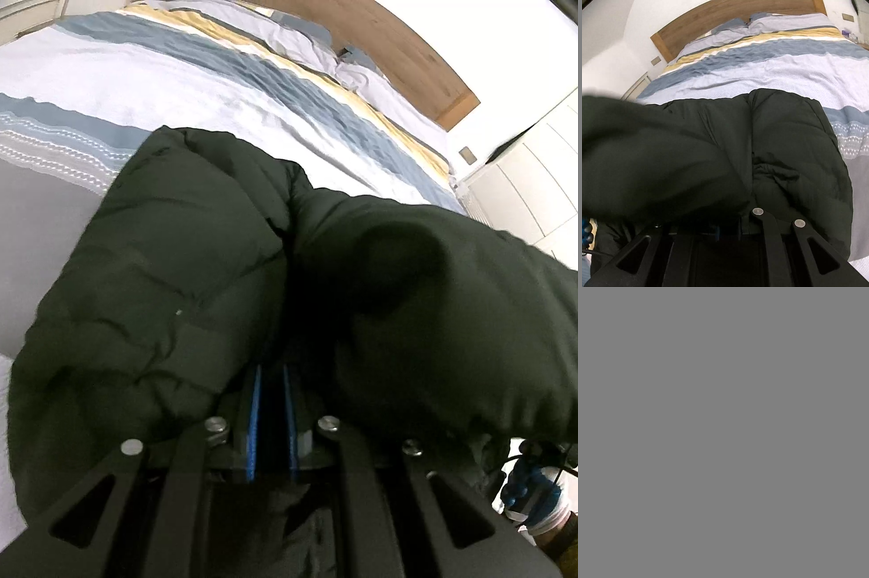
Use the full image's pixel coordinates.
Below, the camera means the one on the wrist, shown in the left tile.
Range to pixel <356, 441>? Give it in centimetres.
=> 7.6 cm
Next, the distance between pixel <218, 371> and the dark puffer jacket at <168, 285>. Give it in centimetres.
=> 4.2 cm
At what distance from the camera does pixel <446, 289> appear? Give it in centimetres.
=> 8.4 cm
